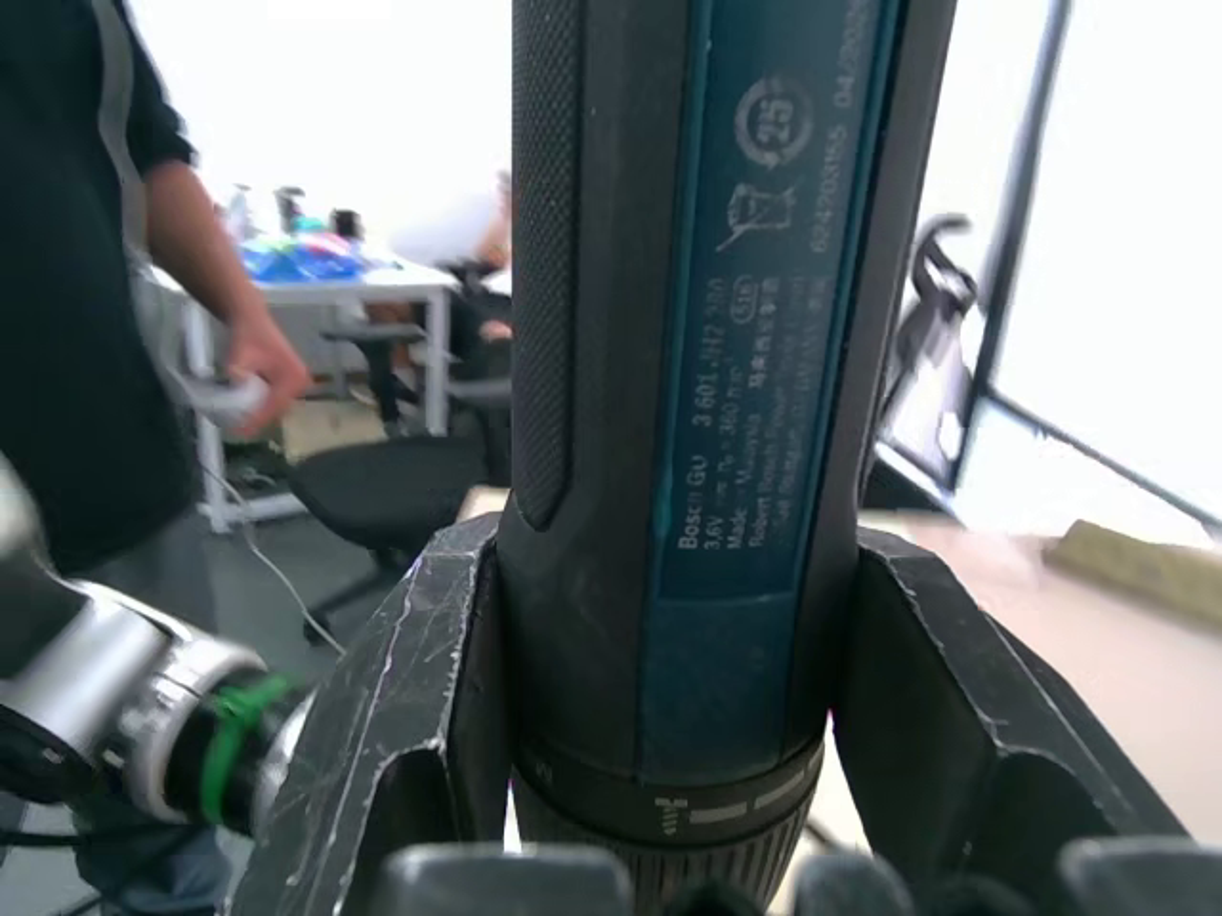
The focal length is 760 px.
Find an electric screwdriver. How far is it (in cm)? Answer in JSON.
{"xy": [718, 153], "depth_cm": 5.5}
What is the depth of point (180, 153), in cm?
66.0
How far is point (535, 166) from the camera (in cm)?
6.1
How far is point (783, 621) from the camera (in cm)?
7.1
